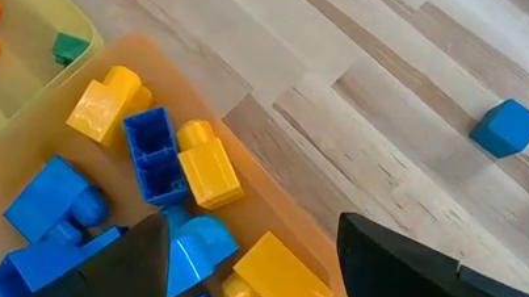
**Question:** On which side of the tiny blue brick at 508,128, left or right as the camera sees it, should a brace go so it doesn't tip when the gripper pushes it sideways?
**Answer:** right

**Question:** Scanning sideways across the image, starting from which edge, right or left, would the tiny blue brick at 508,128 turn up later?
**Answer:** left

